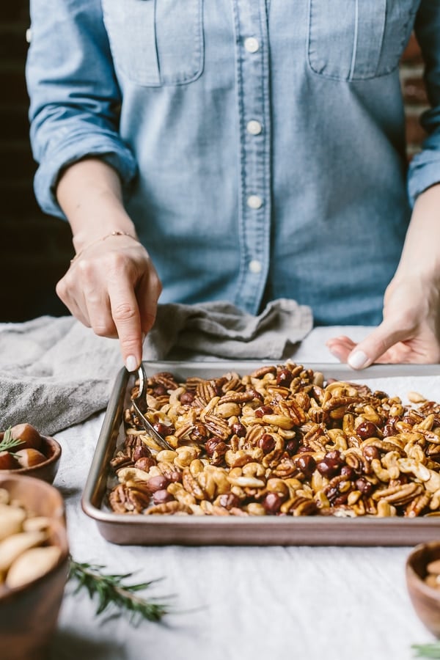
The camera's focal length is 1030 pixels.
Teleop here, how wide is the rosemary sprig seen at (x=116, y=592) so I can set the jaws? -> 1.1 in.
